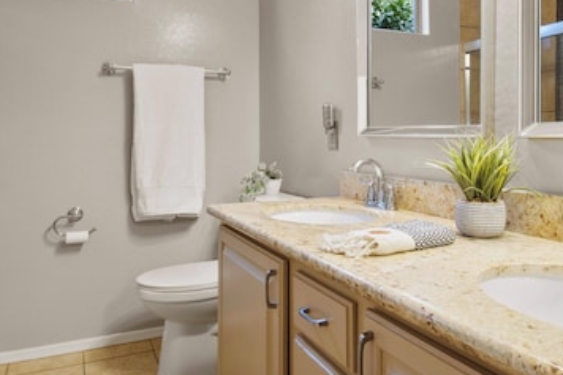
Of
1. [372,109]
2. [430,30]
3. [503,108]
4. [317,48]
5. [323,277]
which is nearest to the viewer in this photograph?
[323,277]

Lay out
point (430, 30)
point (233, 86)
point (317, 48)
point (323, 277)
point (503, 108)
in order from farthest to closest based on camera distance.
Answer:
point (233, 86)
point (317, 48)
point (430, 30)
point (503, 108)
point (323, 277)

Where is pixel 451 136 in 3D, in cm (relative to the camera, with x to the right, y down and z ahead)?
(52, -16, 144)

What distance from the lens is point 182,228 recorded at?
2.71 metres

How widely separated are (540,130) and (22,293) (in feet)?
7.76

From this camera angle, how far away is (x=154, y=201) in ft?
8.34

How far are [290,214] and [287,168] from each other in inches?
34.8

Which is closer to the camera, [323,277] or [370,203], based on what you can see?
[323,277]

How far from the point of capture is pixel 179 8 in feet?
8.49

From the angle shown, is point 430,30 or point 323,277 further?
point 430,30

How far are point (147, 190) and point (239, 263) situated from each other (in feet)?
3.93

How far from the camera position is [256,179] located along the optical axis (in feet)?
8.08

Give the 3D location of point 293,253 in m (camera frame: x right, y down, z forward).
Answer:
(0.03, 0.15, 1.08)

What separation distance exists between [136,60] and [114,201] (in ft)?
2.48

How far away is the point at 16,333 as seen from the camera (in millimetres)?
2409

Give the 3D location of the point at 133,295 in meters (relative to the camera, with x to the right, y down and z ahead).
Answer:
(-0.79, 0.57, 2.62)

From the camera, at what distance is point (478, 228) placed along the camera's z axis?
113 cm

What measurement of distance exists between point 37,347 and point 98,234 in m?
0.60

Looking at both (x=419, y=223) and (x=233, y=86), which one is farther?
(x=233, y=86)

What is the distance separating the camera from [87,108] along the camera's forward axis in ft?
8.05

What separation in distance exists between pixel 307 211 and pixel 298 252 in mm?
630

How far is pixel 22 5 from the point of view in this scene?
2.29 m

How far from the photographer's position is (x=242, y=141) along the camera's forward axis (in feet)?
9.20
